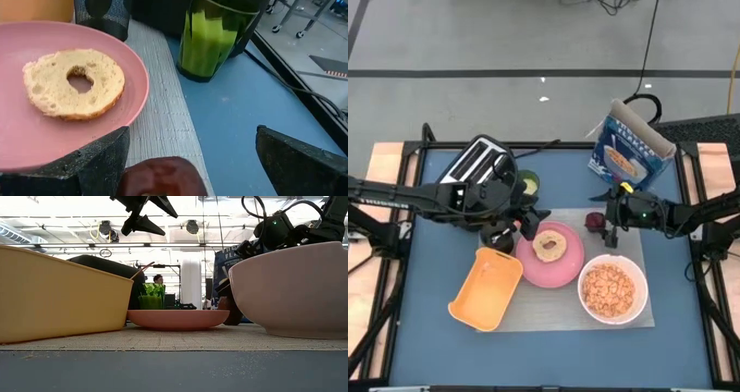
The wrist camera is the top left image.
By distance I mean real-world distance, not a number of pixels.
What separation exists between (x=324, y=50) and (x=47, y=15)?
4.022m

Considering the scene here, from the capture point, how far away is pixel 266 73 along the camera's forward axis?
35.8 centimetres

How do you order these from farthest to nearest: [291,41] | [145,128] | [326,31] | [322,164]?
[326,31] > [291,41] > [145,128] > [322,164]

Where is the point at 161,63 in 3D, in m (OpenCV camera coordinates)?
(-0.020, -0.054, 0.296)

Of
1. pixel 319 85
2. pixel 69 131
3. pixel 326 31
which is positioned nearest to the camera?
pixel 69 131

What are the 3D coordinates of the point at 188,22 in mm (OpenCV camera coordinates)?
(20, -98, 248)

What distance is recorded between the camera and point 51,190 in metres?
0.048

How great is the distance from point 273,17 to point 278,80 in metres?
4.158

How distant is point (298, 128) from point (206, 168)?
172 mm

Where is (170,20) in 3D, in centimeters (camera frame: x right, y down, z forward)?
(-0.6, -13.9, 34.2)

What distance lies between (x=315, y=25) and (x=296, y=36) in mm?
1343

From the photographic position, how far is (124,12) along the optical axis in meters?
0.278

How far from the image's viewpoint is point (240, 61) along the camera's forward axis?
1.199 ft

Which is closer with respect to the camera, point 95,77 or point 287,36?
point 95,77

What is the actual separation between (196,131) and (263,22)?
3.811 meters

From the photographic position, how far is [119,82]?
8.06 inches

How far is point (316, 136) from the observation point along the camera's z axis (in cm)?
26.8

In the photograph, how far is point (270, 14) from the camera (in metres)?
3.845

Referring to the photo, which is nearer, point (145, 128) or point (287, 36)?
point (145, 128)

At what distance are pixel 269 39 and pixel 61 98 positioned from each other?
3.256m

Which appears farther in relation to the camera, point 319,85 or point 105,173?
point 319,85

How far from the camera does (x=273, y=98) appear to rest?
308 millimetres

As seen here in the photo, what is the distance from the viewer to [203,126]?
0.226 metres
